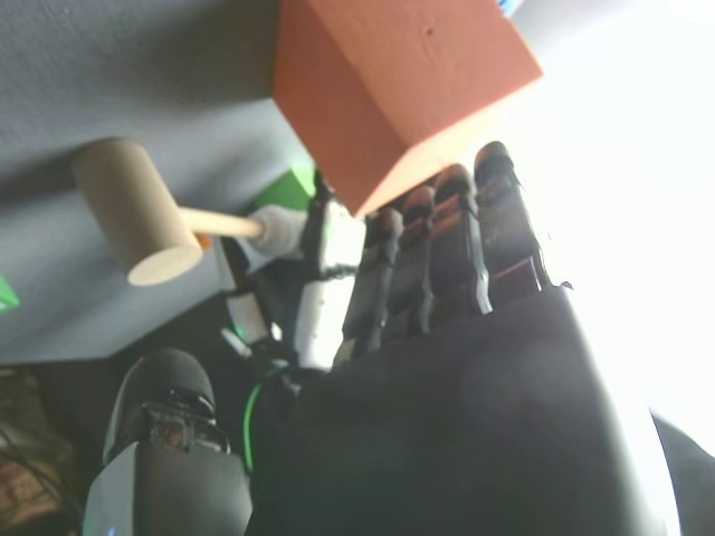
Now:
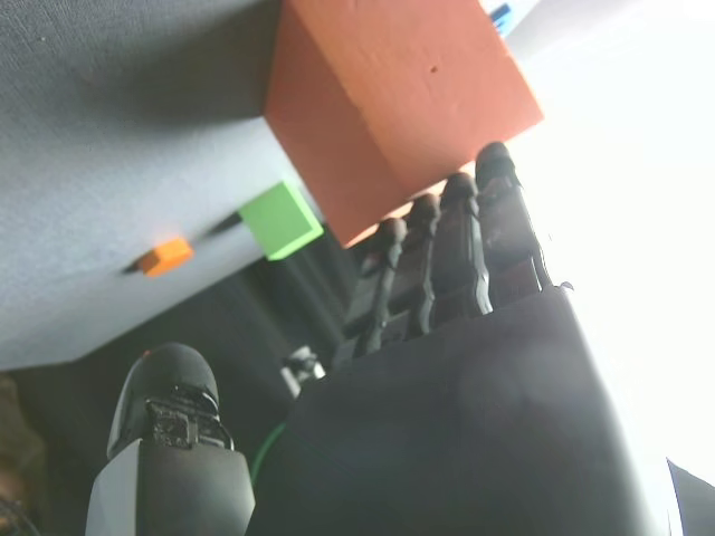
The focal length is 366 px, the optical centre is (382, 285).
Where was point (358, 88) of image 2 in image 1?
[355, 51]
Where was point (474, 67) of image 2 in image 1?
[469, 28]
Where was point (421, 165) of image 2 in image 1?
[419, 121]
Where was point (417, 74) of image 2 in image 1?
[413, 36]
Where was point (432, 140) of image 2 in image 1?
[430, 97]
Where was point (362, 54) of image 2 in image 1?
[359, 20]
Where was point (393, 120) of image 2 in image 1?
[391, 79]
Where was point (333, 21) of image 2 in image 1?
out of view
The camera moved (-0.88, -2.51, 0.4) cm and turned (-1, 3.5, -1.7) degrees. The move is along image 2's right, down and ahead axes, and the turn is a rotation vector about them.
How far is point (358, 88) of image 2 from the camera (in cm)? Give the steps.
Match in image 1: (355, 51)
Lens distortion: small
With the camera's turn undone = (355, 51) rotated by (1, -3.5, 1.7) degrees = (339, 39)
Disparity in y = 39 - 88 = -49 px
Pixels from centre = 39 - 285 = -246 px
Depth = (focal length * move down - pixels from centre * move ahead) / disparity = (366 * (-2.51) - (-246) * 0.4) / (-49) = (-918.66 - (-98.4)) / (-49) = -820.26 / (-49) = 16.7 cm
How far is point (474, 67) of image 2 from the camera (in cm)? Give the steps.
Match in image 1: (469, 28)
Lens distortion: small
With the camera's turn undone = (469, 28) rotated by (1, -3.5, 1.7) degrees = (454, 24)
Disparity in y = 24 - 67 = -43 px
Pixels from centre = 24 - 285 = -261 px
Depth = (focal length * move down - pixels from centre * move ahead) / disparity = (366 * (-2.51) - (-261) * 0.4) / (-43) = (-918.66 - (-104.4)) / (-43) = -814.26 / (-43) = 18.9 cm
